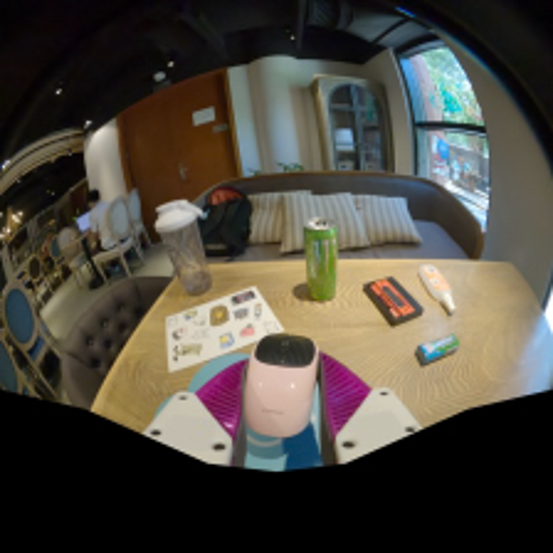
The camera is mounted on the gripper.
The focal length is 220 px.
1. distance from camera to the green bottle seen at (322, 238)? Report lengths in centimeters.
Roughly 33.9 cm.
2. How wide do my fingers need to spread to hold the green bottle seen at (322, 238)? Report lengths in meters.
It measures about 0.051 m.
